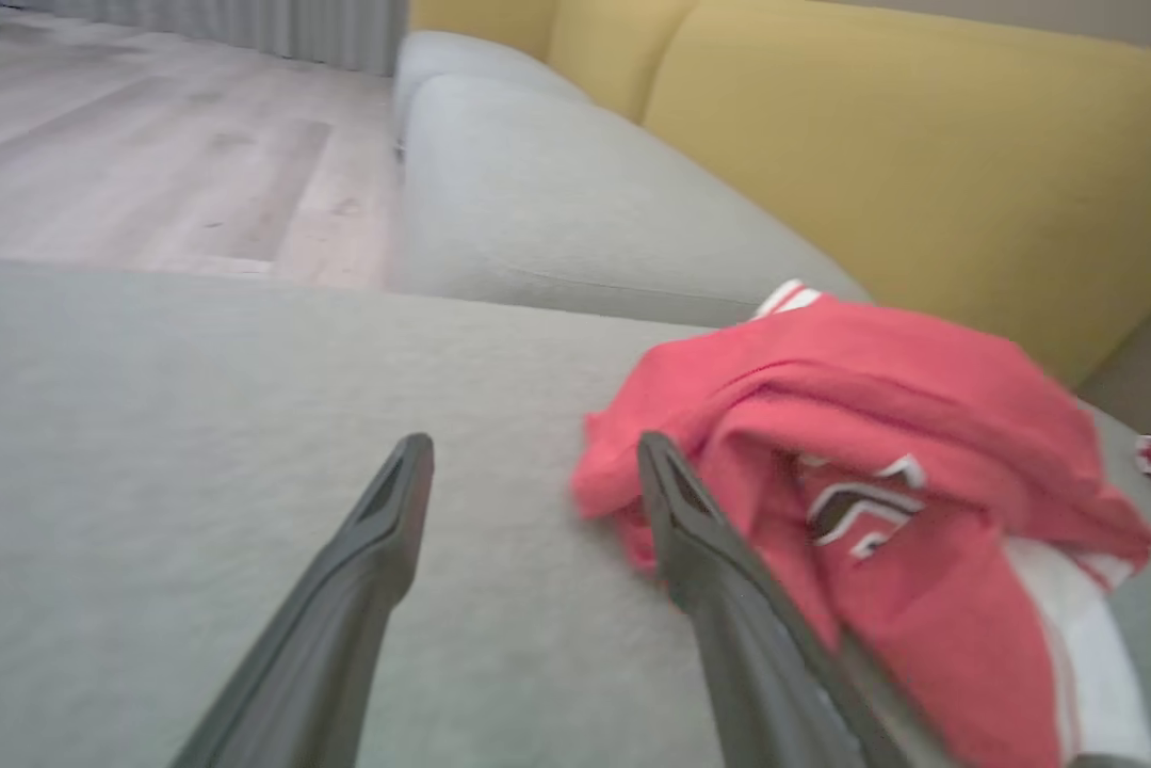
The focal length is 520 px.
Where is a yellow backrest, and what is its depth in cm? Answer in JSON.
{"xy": [979, 156], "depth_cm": 59.3}
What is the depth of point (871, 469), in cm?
14.0
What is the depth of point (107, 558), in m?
0.14
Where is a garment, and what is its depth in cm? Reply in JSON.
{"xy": [885, 441], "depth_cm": 14.0}
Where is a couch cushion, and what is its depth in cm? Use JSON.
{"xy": [567, 217], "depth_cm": 55.2}
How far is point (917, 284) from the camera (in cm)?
65.9
